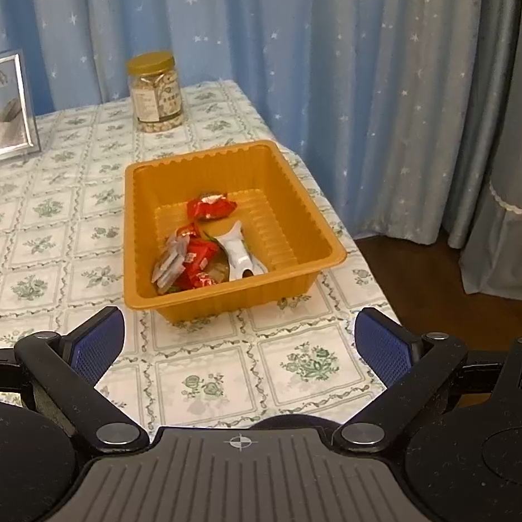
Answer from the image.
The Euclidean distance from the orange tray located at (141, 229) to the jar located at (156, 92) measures 363 mm.
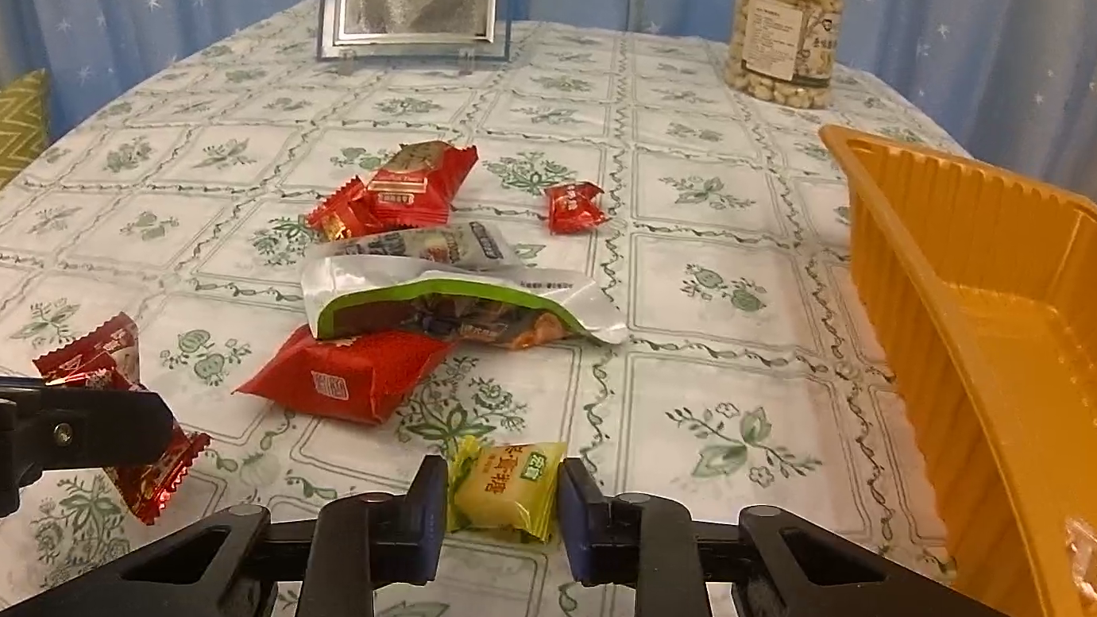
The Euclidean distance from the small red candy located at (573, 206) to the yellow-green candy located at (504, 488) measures 167 mm.
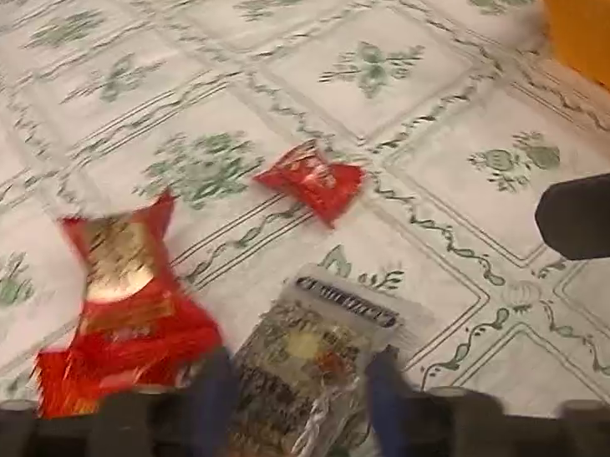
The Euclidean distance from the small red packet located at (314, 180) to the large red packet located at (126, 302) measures 83 mm.
